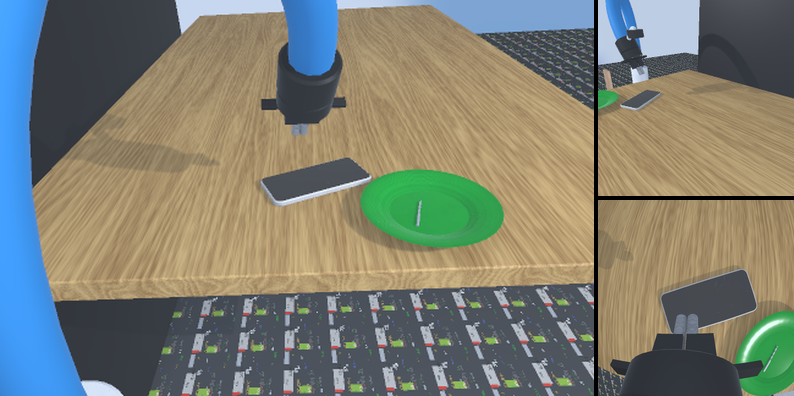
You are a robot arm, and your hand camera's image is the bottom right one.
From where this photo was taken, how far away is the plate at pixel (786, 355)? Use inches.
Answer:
7.4 inches
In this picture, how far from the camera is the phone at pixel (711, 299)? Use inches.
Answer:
7.8 inches
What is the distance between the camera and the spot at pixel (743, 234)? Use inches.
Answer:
8.1 inches
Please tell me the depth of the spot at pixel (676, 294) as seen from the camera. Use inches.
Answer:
8.0 inches
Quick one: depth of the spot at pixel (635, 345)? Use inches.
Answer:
8.5 inches
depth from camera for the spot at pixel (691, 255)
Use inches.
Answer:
8.3 inches
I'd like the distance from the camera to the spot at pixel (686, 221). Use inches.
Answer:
8.4 inches
